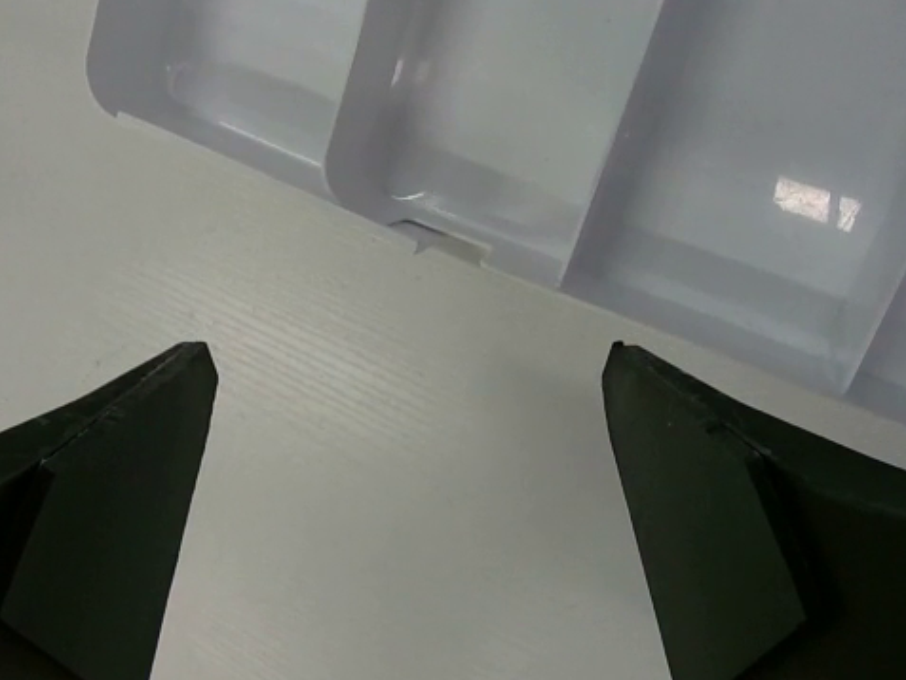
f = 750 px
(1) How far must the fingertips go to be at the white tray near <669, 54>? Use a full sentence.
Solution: Distance from the claw tips to the white tray near <669, 54> is estimated at 139 mm.
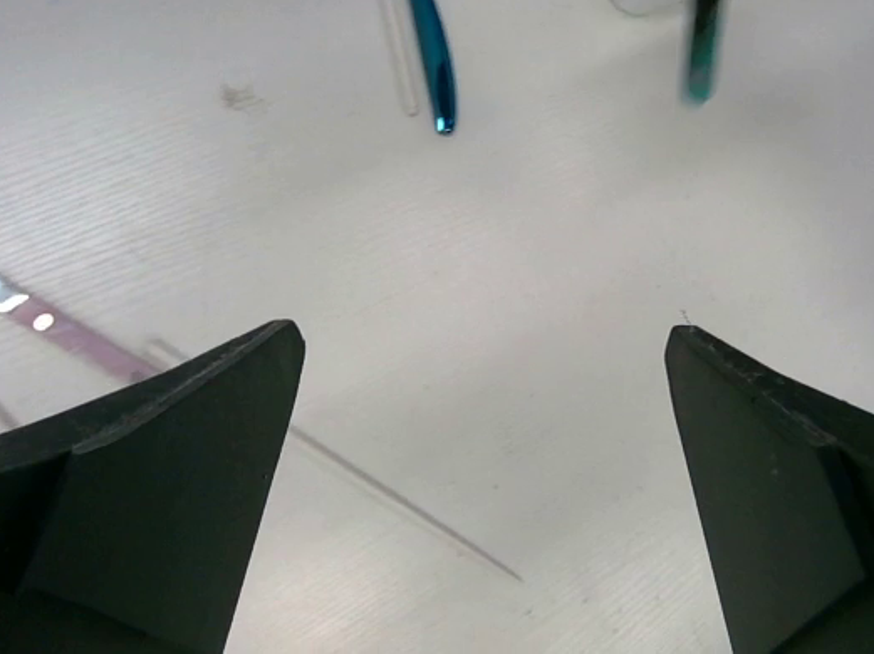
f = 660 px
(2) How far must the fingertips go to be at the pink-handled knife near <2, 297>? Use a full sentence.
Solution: Distance from the claw tips to the pink-handled knife near <2, 297> is estimated at 255 mm.
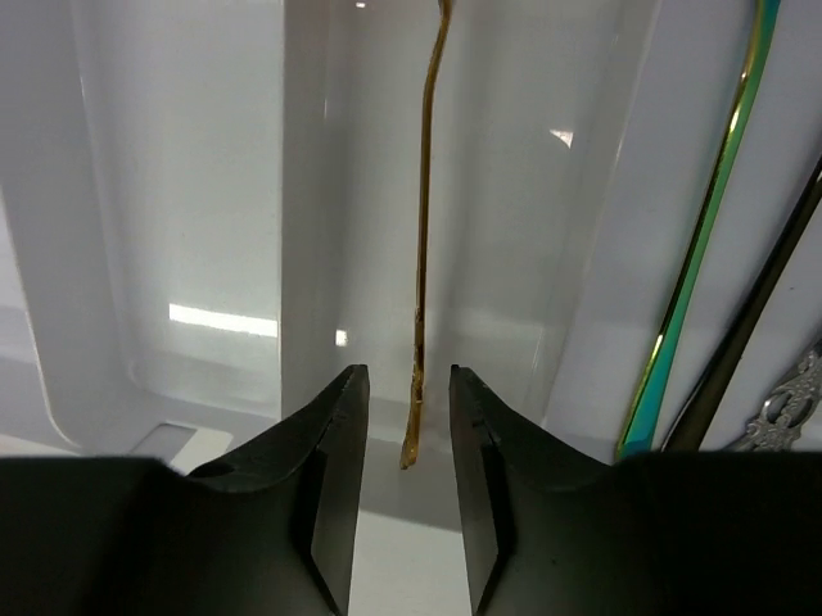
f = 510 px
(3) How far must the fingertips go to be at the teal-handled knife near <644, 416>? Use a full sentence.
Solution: Distance from the claw tips to the teal-handled knife near <644, 416> is estimated at 87 mm.
